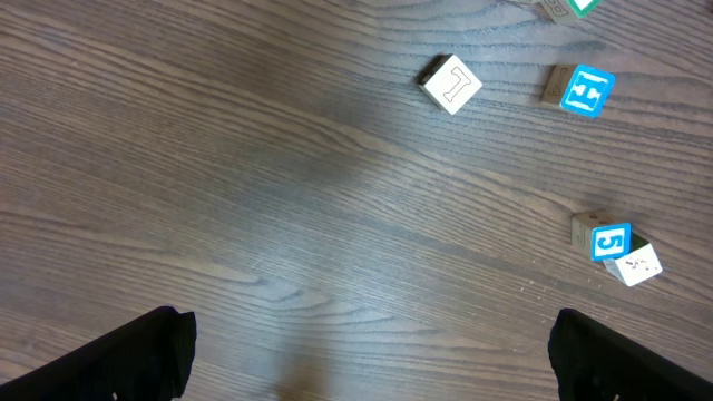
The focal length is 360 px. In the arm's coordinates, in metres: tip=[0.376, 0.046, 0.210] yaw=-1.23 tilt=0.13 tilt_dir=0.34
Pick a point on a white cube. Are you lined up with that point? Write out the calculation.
White cube: pixel (451, 84)
Going straight down, the gripper lands at: (357, 158)
Offset right in the picture ≈ 0.066 m
Offset up in the picture ≈ 0.061 m
Picture right, in the arm's axes = (cos(yaw), sin(yaw)) = (cos(-1.23), sin(-1.23)) = (0.334, -0.942)
Picture up, in the arm's axes = (-sin(yaw), cos(yaw)) = (0.942, 0.334)
Move = offset right * picture right + offset up * picture up = 0.066 * (0.334, -0.942) + 0.061 * (0.942, 0.334) = (0.080, -0.042) m
New position = tip + move = (0.376, 0.046) + (0.080, -0.042) = (0.456, 0.004) m
Length of the move = sqrt(0.080^2 + (-0.042)^2) = 0.090 m
Lined up (within 0.02 m)? 0.090 >= 0.02, so no
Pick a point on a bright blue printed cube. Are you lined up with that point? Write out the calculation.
Bright blue printed cube: pixel (580, 85)
Going straight down, the gripper lands at: (357, 158)
Offset right in the picture ≈ 0.157 m
Offset up in the picture ≈ 0.062 m
Picture right, in the arm's axes = (cos(yaw), sin(yaw)) = (cos(-1.23), sin(-1.23)) = (0.334, -0.942)
Picture up, in the arm's axes = (-sin(yaw), cos(yaw)) = (0.942, 0.334)
Move = offset right * picture right + offset up * picture up = 0.157 * (0.334, -0.942) + 0.062 * (0.942, 0.334) = (0.111, -0.127) m
New position = tip + move = (0.376, 0.046) + (0.111, -0.127) = (0.487, -0.081) m
Length of the move = sqrt(0.111^2 + (-0.127)^2) = 0.169 m
Lined up (within 0.02 m)? 0.169 >= 0.02, so no
